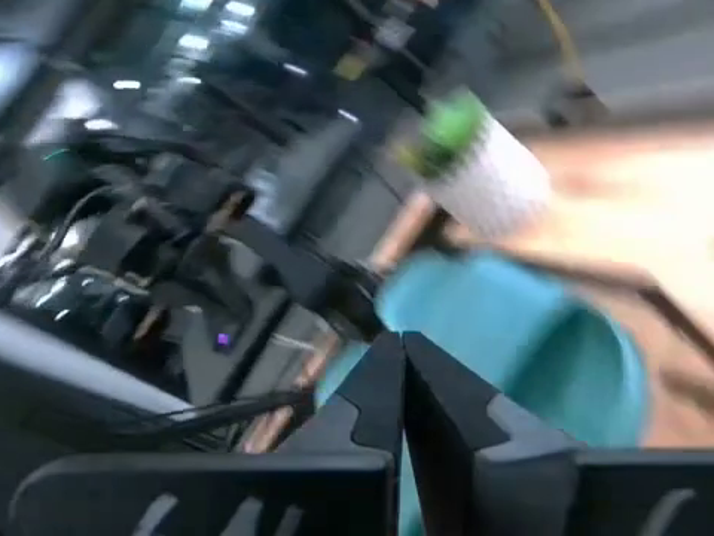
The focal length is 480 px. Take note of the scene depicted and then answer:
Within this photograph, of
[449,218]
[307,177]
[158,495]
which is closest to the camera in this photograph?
[158,495]

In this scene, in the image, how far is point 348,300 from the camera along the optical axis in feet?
2.408

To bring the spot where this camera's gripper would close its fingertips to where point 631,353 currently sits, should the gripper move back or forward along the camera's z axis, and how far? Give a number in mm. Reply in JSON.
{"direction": "forward", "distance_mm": 123}

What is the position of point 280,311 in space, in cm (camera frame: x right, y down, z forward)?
(-18.5, 10.6, 116.7)

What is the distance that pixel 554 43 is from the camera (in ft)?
9.565

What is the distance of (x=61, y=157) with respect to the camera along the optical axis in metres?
0.383

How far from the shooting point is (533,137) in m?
0.741

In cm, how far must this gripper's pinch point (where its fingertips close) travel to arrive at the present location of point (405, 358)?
1.9

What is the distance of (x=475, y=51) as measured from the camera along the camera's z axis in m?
3.691

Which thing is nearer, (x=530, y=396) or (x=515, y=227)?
(x=530, y=396)

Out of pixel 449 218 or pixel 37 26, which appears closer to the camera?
pixel 449 218

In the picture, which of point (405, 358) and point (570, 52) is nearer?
point (405, 358)

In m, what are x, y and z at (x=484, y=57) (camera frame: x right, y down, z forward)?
(0.981, -1.622, 3.696)

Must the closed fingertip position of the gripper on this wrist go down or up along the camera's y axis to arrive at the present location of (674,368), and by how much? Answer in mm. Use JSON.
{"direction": "down", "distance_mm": 62}

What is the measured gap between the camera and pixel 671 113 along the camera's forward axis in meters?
0.530

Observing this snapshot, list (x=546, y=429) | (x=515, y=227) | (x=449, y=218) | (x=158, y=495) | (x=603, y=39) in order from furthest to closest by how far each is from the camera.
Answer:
(x=603, y=39), (x=449, y=218), (x=515, y=227), (x=546, y=429), (x=158, y=495)

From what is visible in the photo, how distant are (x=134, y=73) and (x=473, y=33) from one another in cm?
246.3

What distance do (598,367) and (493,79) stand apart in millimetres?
3473

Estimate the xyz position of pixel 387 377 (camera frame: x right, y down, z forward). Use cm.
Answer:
(0.5, 1.8, 8.0)

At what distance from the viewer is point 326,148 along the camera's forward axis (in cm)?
121.3

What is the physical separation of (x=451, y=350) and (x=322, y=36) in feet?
11.820

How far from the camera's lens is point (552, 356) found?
26.5 cm

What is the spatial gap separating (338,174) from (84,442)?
75.7 centimetres

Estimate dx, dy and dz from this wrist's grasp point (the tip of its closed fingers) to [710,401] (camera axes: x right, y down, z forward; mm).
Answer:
(251, 80, 242)

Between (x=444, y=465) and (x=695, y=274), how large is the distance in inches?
17.43

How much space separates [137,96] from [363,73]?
1578 mm

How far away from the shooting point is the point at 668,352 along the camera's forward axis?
39.6 cm
